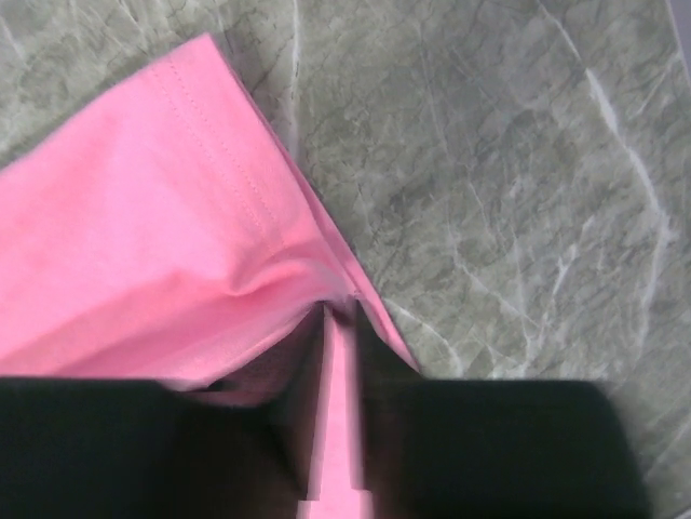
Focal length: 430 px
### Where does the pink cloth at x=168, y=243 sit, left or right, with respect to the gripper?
Left

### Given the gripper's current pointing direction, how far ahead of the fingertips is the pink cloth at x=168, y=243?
Approx. 2.1 centimetres

